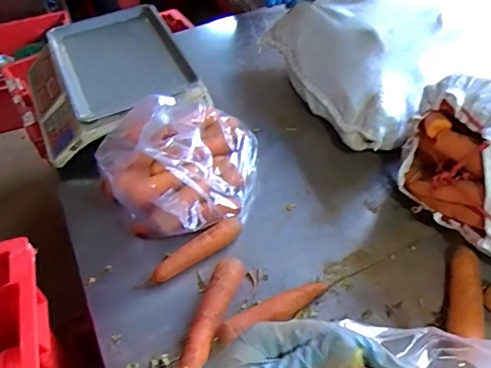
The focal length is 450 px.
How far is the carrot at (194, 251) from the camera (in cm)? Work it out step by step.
Edge pixels: (147, 282), (241, 226)
Physical span ~ 17.6 cm
Span in pixels = sqrt((241 - 147)**2 + (282 - 226)**2) = 109 px
Depth = focal length * physical span / span in pixels = 450 * 17.6 / 109 = 72.7 cm
